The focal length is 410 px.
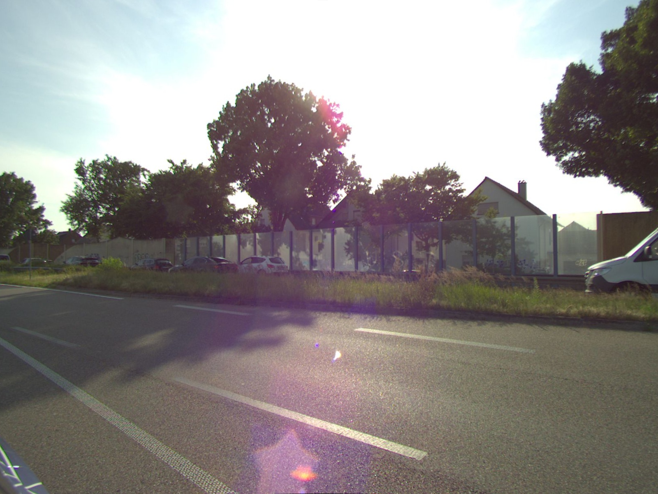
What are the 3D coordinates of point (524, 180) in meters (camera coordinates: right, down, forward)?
(23.86, -7.92, 50.19)

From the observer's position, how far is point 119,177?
196 feet

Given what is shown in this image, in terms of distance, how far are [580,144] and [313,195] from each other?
23.9 meters

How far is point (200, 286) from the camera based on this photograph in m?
12.7

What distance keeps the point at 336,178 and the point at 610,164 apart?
835 inches

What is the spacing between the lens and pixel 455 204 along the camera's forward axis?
27.9 m

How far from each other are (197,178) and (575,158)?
1366 inches

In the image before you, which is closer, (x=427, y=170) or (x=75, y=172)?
(x=427, y=170)

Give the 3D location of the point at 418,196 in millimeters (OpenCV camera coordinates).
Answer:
(5961, -3264, 27257)

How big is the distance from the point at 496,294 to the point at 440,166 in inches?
829

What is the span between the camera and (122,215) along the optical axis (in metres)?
48.7

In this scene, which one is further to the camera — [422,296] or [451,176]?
[451,176]

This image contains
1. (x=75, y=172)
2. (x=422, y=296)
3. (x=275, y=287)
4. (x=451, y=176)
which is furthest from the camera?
(x=75, y=172)

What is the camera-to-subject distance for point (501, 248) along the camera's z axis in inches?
995

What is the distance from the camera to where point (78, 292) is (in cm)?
1563

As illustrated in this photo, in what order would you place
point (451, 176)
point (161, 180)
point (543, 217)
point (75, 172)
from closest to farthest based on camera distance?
point (451, 176)
point (543, 217)
point (161, 180)
point (75, 172)

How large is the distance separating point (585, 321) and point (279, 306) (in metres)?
6.80

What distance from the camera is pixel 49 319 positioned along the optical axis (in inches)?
369

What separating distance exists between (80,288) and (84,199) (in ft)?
159

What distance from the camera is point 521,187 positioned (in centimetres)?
5034

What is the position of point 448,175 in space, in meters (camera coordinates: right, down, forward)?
(8.54, -4.96, 29.37)

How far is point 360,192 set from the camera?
34933 mm

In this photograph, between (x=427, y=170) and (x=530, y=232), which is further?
(x=530, y=232)
